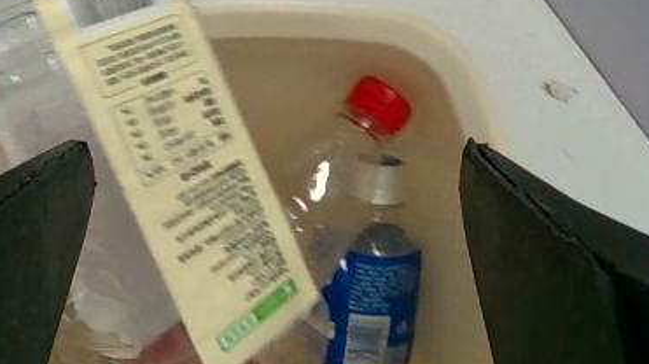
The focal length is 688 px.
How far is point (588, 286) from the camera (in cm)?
8.3
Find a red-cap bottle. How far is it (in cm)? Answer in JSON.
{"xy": [375, 111], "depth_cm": 32.6}
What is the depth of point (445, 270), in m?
0.32
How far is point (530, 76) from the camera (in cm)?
64.9
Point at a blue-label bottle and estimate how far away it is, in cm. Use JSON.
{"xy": [371, 291], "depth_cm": 35.7}
